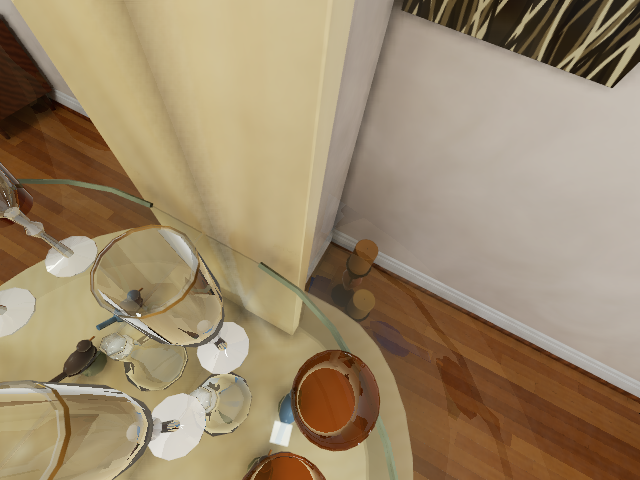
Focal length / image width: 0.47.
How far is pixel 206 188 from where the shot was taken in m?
0.322

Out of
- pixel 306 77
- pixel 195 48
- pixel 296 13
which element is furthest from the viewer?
pixel 195 48

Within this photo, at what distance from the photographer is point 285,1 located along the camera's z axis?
0.447 ft

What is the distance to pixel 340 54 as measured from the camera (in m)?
0.164

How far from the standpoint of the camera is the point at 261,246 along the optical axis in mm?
374

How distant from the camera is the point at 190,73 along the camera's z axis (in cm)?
20.0

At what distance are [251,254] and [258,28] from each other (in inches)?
11.68

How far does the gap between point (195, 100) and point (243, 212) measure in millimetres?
127

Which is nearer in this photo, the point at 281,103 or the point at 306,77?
the point at 306,77

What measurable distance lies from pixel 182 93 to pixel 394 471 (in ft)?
1.221

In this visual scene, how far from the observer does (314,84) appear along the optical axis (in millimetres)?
162

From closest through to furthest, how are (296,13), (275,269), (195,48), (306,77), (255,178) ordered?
(296,13), (306,77), (195,48), (255,178), (275,269)

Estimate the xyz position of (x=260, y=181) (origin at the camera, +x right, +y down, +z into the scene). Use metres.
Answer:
(-0.051, -0.050, 0.261)

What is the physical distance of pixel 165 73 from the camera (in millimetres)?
212

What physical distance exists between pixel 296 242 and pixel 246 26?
199 mm

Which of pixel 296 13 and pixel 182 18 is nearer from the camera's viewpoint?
pixel 296 13

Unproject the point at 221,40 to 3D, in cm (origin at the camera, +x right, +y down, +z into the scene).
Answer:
(-5.4, -11.0, 16.9)

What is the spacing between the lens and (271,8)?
0.465 ft

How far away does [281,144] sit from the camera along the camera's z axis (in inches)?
8.33

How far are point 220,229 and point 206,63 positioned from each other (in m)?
0.238

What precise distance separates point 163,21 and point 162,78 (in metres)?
0.047

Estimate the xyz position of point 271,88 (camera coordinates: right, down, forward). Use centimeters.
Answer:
(-2.8, -8.8, 17.8)
